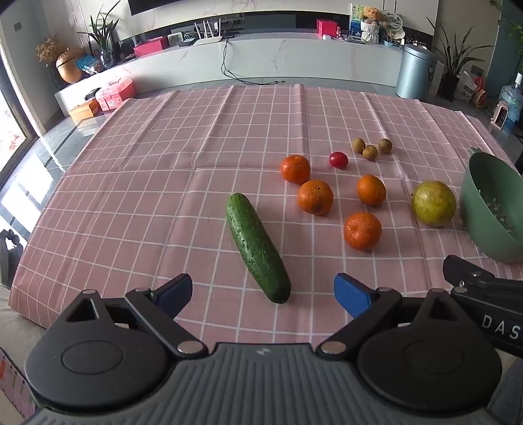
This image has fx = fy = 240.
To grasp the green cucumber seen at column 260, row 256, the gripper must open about 3.7 cm.
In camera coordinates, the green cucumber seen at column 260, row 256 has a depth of 25.8 cm.
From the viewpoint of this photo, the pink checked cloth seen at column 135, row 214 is 35.2 cm away.
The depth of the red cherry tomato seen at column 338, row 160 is 36.6 cm.
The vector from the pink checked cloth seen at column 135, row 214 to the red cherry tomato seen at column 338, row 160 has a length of 33.5 cm.
